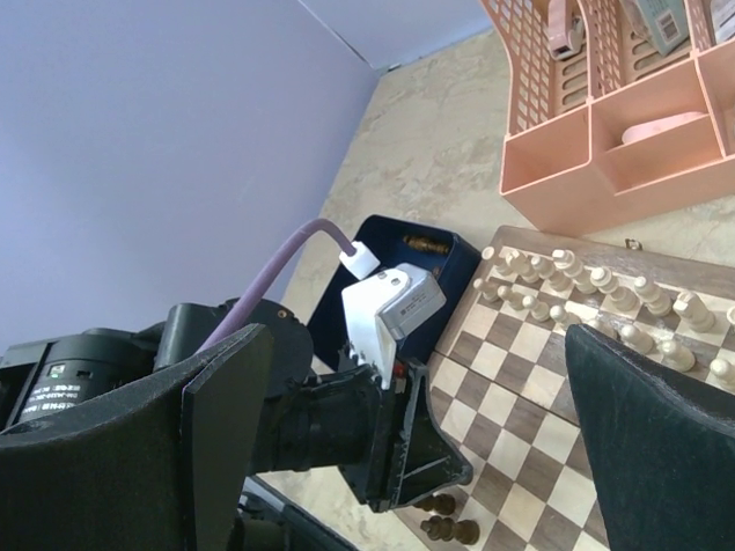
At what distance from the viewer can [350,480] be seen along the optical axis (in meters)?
0.338

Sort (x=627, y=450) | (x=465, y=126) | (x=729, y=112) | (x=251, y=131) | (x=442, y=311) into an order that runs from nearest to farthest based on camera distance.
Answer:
(x=627, y=450) → (x=729, y=112) → (x=442, y=311) → (x=465, y=126) → (x=251, y=131)

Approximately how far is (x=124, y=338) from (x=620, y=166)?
0.379 m

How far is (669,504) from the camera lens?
0.082 metres

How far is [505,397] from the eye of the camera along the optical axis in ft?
1.324

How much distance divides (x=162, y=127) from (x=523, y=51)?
52.2 centimetres

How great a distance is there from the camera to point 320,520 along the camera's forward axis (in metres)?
0.544

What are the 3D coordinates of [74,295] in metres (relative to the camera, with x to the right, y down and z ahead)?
(-0.382, 0.027, 0.703)

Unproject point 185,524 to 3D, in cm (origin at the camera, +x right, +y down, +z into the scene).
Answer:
(-3.5, 4.8, 10.0)

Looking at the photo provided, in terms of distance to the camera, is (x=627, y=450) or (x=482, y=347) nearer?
(x=627, y=450)

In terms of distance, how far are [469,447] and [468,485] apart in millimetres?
30

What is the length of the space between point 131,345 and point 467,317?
288mm

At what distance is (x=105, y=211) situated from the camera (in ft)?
2.371

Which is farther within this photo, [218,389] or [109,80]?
[109,80]

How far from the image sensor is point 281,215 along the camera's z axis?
0.868 metres

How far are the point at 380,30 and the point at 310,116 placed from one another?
192mm

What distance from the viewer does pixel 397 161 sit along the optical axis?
2.481ft

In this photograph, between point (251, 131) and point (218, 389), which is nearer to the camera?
point (218, 389)

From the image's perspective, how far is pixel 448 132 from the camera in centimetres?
68.9

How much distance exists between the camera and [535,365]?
39.4 cm

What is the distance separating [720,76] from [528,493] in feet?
1.090

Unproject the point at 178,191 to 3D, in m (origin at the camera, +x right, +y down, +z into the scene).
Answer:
(-0.275, -0.124, 0.777)

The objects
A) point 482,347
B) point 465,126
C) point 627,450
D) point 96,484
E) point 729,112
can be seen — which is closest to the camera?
point 96,484
